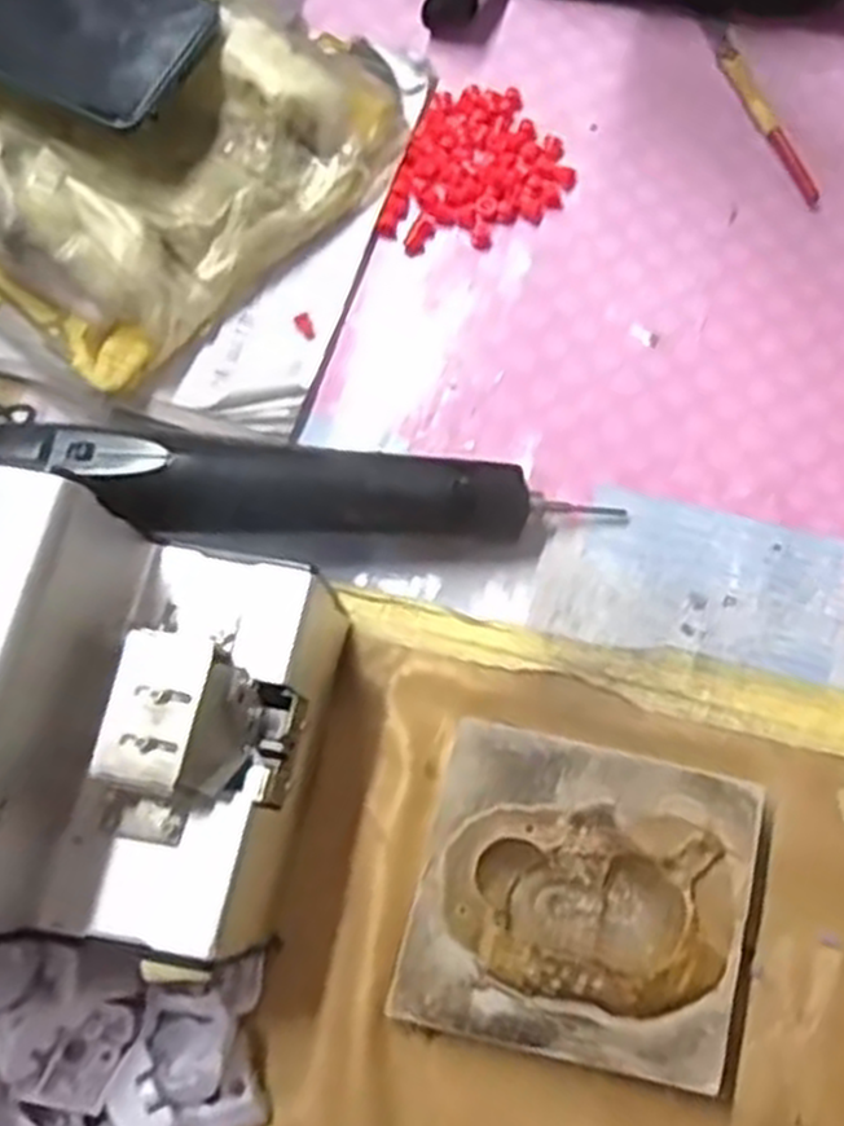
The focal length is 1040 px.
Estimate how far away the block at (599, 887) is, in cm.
37.3
